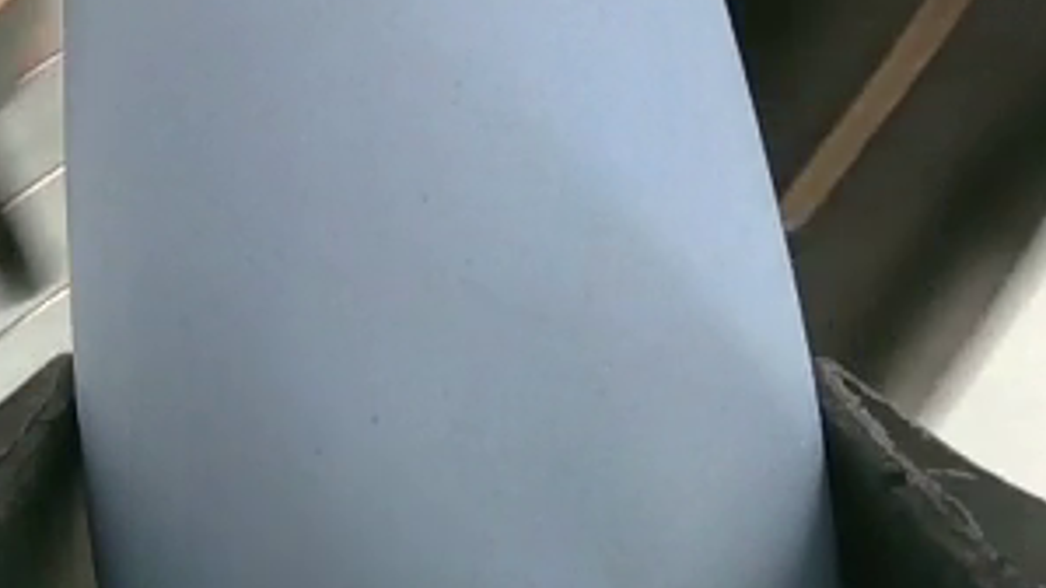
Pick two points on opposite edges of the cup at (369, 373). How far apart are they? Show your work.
Physical span ~ 6.3 cm
Edges: (77, 411), (799, 318)
Apparent span = sqrt((799 - 77)**2 + (411 - 318)**2) = 728 px
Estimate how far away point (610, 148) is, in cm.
11.3
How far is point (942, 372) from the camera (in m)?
0.311
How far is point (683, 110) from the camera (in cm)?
11.9
